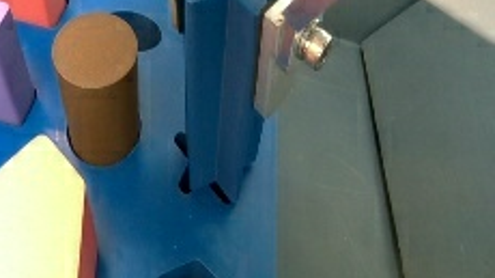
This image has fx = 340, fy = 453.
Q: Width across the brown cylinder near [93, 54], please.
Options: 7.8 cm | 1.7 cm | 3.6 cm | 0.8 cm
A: 3.6 cm
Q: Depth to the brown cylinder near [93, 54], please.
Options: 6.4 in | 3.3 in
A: 6.4 in
